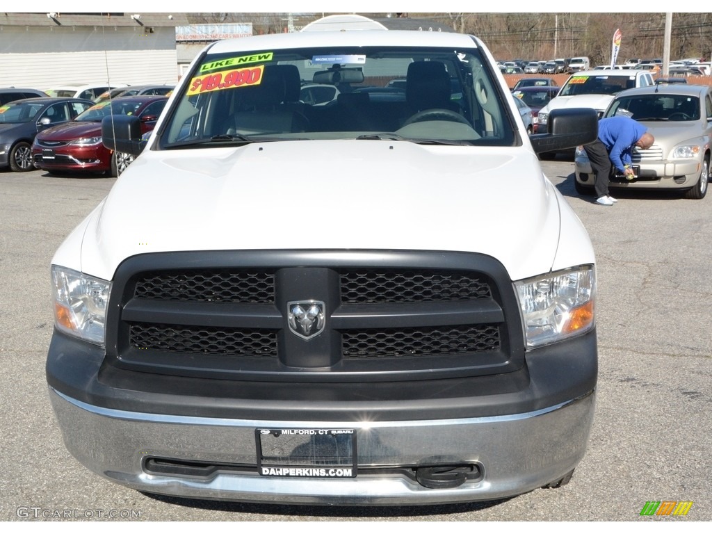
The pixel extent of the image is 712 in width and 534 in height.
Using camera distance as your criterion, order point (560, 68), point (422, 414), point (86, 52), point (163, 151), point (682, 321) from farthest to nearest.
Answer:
point (560, 68) > point (86, 52) > point (682, 321) > point (163, 151) > point (422, 414)

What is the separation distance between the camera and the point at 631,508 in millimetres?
3324

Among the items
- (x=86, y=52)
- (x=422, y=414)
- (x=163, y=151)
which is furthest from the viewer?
(x=86, y=52)

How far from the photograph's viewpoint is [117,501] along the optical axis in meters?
3.41

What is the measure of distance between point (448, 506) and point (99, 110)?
15.4m

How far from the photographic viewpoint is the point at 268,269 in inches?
105

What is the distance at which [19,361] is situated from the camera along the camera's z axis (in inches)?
205

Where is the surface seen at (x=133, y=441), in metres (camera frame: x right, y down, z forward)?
(-0.75, 0.59, 2.71)

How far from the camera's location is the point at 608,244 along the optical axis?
354 inches

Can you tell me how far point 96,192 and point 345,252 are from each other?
1170cm

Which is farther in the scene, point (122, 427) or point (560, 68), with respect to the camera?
point (560, 68)

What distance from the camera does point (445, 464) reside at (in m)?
2.64

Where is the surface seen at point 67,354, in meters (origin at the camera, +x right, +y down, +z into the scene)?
(-1.04, 0.32, 2.89)

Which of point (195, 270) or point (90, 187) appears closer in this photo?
point (195, 270)

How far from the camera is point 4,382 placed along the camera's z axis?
4820mm

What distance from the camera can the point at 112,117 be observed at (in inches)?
179

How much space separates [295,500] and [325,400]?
0.37m

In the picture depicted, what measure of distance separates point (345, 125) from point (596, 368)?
1.95 metres

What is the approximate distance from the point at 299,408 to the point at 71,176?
14.8 m

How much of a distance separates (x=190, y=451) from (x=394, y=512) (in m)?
1.00

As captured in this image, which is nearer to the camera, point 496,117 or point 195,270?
point 195,270

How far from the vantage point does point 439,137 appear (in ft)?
13.3

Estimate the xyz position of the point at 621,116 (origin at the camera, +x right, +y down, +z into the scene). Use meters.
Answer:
(3.93, -2.23, 11.87)
